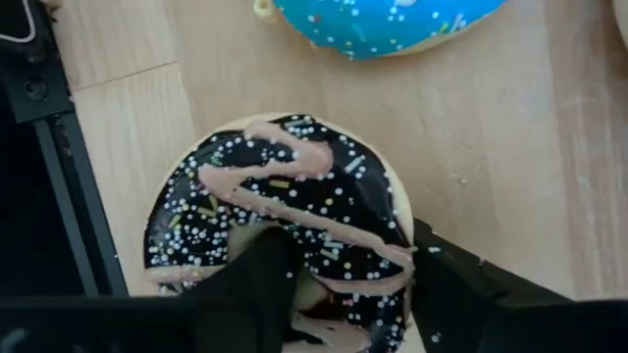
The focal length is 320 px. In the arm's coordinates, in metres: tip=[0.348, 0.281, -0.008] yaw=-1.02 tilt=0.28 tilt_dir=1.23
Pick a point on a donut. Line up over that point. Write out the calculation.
Donut: pixel (280, 171)
Spot straight below the gripper: (347, 231)
Gap right in the picture ≈ -0.014 m
Gap up in the picture ≈ 0.024 m
Picture right, in the arm's axes = (cos(yaw), sin(yaw)) = (cos(-1.02), sin(-1.02)) = (0.523, -0.852)
Picture up, in the arm's axes = (-sin(yaw), cos(yaw)) = (0.852, 0.523)
Move = gap right × picture right + gap up × picture up = -0.014 × (0.523, -0.852) + 0.024 × (0.852, 0.523) = (0.013, 0.024) m
New position = tip + move = (0.348, 0.281) + (0.013, 0.024) = (0.361, 0.305) m
Distance to move = √(0.013² + 0.024²) = 0.027 m
Lined up already (within 0.02 m)? 0.027 ≥ 0.02, so no
